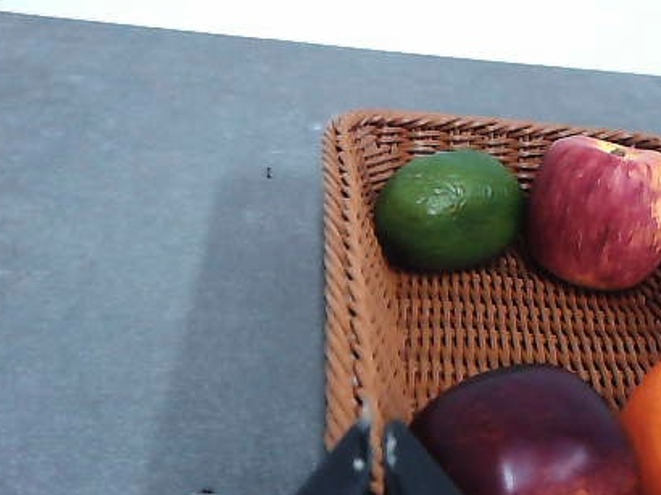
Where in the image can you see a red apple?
(605, 210)

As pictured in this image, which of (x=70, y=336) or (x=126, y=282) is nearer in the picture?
(x=70, y=336)

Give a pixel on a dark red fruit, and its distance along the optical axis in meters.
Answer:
(540, 461), 0.187 meters

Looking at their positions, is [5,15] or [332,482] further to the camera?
[5,15]

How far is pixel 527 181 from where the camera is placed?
0.407 m

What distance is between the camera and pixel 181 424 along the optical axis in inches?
11.11

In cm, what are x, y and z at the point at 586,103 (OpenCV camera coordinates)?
(22.6, -12.7, 64.0)

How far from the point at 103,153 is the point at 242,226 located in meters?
0.121

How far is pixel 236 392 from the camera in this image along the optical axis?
11.74 inches

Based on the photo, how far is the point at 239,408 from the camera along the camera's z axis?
291mm

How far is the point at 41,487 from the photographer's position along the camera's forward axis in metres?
0.254

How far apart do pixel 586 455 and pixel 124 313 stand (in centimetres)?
21.9

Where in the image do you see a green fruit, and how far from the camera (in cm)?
(448,210), 33.1 cm

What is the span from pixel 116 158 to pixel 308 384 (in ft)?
0.772

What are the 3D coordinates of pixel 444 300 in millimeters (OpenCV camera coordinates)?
(54, 25, 342)

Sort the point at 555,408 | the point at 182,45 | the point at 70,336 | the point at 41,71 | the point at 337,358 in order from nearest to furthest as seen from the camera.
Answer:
the point at 555,408, the point at 337,358, the point at 70,336, the point at 41,71, the point at 182,45

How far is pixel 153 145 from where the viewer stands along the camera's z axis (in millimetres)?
492

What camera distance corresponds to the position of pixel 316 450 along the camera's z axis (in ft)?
0.901

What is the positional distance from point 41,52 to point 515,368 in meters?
0.537

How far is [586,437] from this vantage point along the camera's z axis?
0.193 metres
